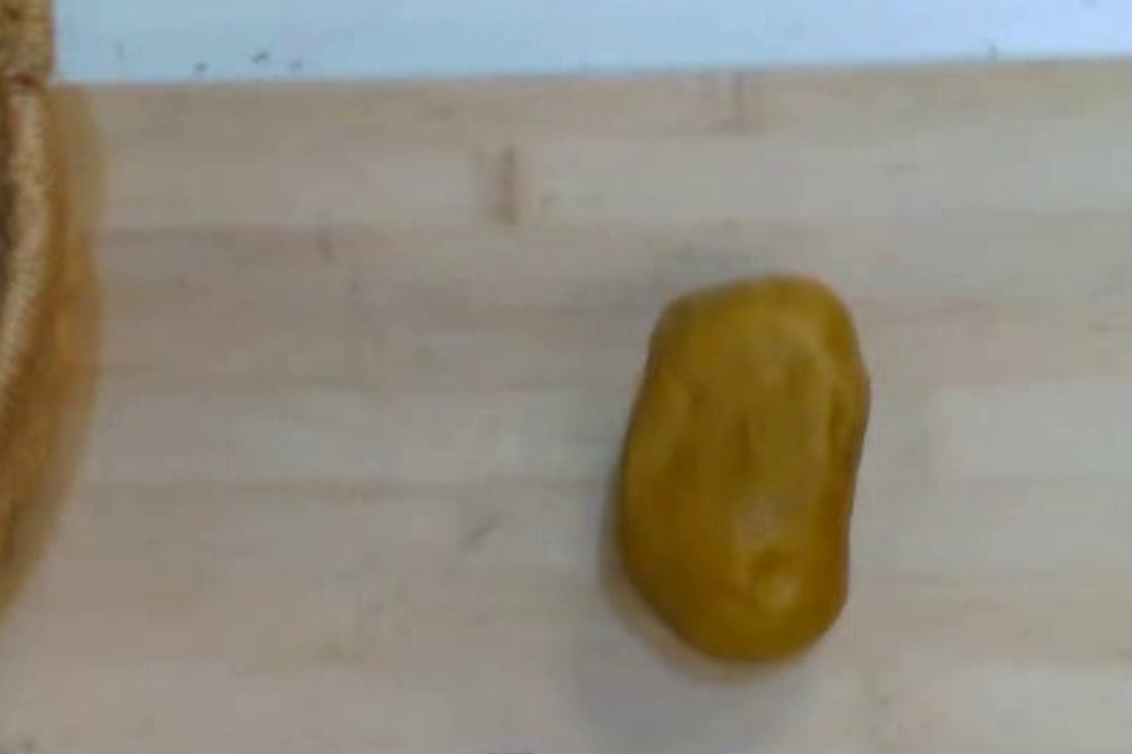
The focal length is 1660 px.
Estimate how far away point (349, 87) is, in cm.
47.7
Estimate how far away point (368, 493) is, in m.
0.442
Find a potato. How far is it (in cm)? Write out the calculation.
Position in the image: (746, 470)
Opposite edges: (715, 661), (763, 277)
Apparent span = sqrt((763 - 715)^2 + (661 - 277)^2) = 387 px
Real span: about 9.2 cm
Distance = focal length * real span / apparent span = 1660 * 9.2 / 387 = 39.5 cm
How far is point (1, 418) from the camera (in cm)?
37.4
